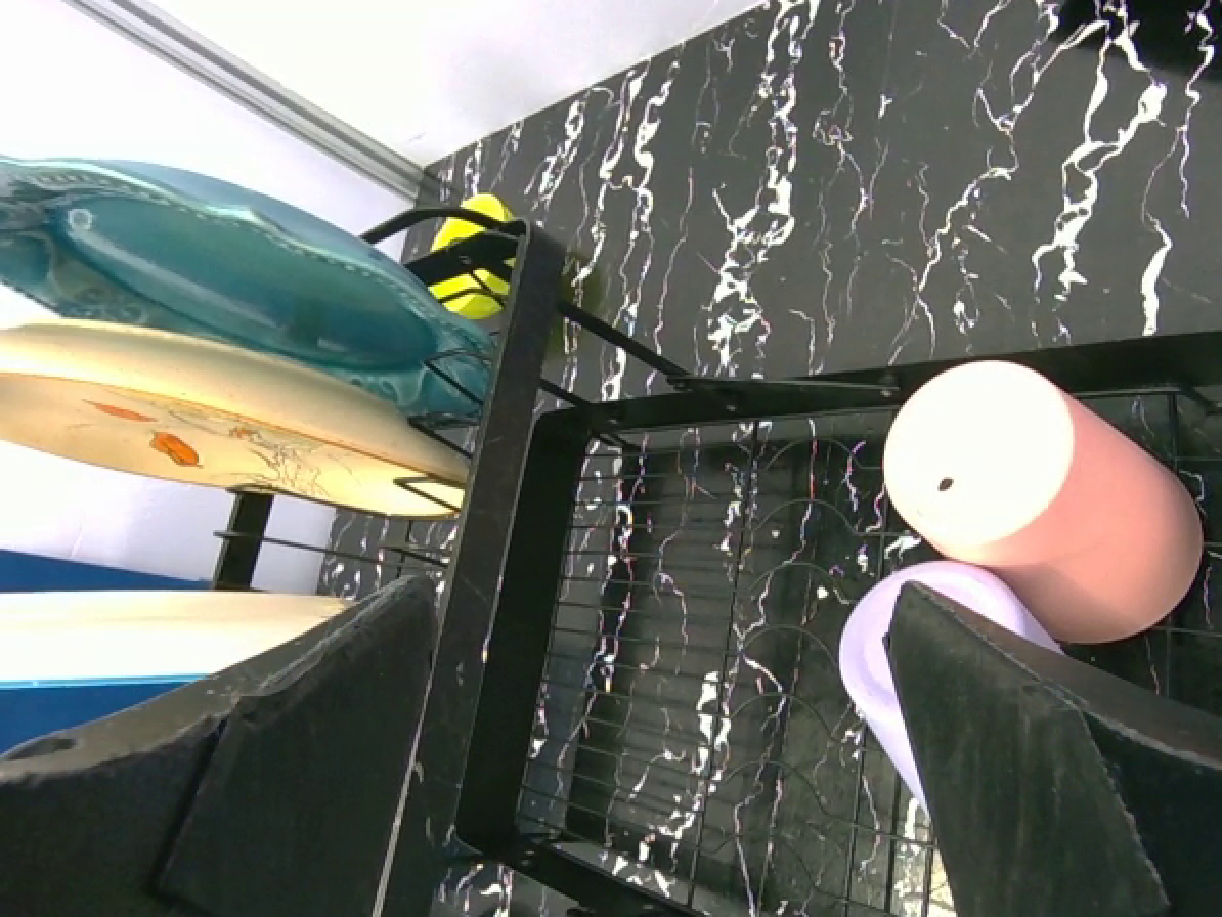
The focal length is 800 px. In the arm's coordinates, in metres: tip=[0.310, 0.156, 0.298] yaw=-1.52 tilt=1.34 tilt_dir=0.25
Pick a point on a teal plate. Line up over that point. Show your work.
Teal plate: pixel (111, 242)
Going straight down, the gripper lands at: (1085, 725)
Offset right in the image: about -0.188 m
Offset up in the image: about 0.145 m
Image right, in the arm's axes = (cos(yaw), sin(yaw)) = (cos(-1.52), sin(-1.52)) = (0.051, -0.999)
Image up, in the arm's axes = (-sin(yaw), cos(yaw)) = (0.999, 0.051)
Move = offset right * image right + offset up * image up = -0.188 * (0.051, -0.999) + 0.145 * (0.999, 0.051) = (0.135, 0.195) m
New position = tip + move = (0.310, 0.156) + (0.135, 0.195) = (0.445, 0.351) m
Length of the move = sqrt(0.135^2 + 0.195^2) = 0.237 m
Lined up to begin with (within 0.02 m)? 0.237 >= 0.02, so no
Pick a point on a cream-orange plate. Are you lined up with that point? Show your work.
Cream-orange plate: pixel (297, 426)
Going straight down, the gripper lands at: (1085, 725)
Offset right in the image: about -0.113 m
Offset up in the image: about 0.065 m
Image right, in the arm's axes = (cos(yaw), sin(yaw)) = (cos(-1.52), sin(-1.52)) = (0.051, -0.999)
Image up, in the arm's axes = (-sin(yaw), cos(yaw)) = (0.999, 0.051)
Move = offset right * image right + offset up * image up = -0.113 * (0.051, -0.999) + 0.065 * (0.999, 0.051) = (0.059, 0.116) m
New position = tip + move = (0.310, 0.156) + (0.059, 0.116) = (0.369, 0.272) m
Length of the move = sqrt(0.059^2 + 0.116^2) = 0.130 m
Lined up (within 0.02 m)? 0.130 >= 0.02, so no
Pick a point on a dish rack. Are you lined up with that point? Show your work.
Dish rack: pixel (647, 754)
Going straight down, the gripper lands at: (1085, 725)
Offset right in the image: about -0.253 m
Offset up in the image: about 0.003 m
Image right, in the arm's axes = (cos(yaw), sin(yaw)) = (cos(-1.52), sin(-1.52)) = (0.051, -0.999)
Image up, in the arm's axes = (-sin(yaw), cos(yaw)) = (0.999, 0.051)
Move = offset right * image right + offset up * image up = -0.253 * (0.051, -0.999) + 0.003 * (0.999, 0.051) = (-0.010, 0.253) m
New position = tip + move = (0.310, 0.156) + (-0.010, 0.253) = (0.300, 0.409) m
Length of the move = sqrt((-0.010)^2 + 0.253^2) = 0.253 m
Lined up (within 0.02 m)? 0.253 >= 0.02, so no
